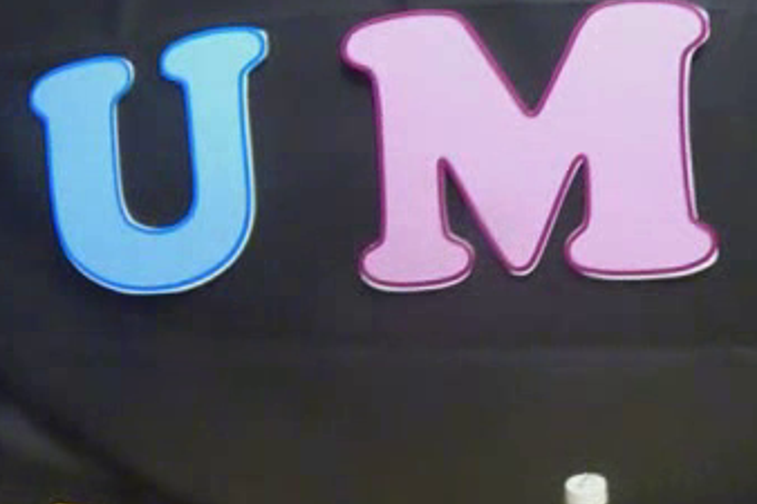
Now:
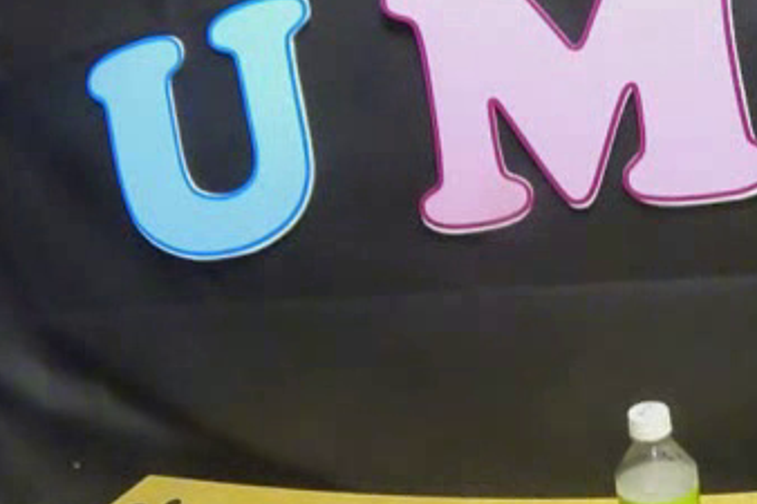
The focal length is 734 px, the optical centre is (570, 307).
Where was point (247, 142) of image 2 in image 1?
[188, 176]
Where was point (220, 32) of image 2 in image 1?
[173, 60]
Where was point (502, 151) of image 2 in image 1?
[447, 211]
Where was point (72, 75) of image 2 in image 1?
[17, 86]
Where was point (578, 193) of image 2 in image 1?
[519, 260]
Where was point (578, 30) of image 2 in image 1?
[536, 96]
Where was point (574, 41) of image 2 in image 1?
[530, 107]
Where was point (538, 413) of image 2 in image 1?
[463, 470]
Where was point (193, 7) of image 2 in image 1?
[149, 31]
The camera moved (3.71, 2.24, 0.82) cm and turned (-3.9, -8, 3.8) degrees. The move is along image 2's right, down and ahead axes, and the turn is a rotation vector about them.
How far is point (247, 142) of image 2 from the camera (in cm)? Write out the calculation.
In image 1: (188, 176)
Lens distortion: too large to triangulate
Depth ≈ 75.4 cm
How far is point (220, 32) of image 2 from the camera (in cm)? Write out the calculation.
In image 1: (173, 60)
Lens distortion: too large to triangulate
Depth ≈ 71.6 cm
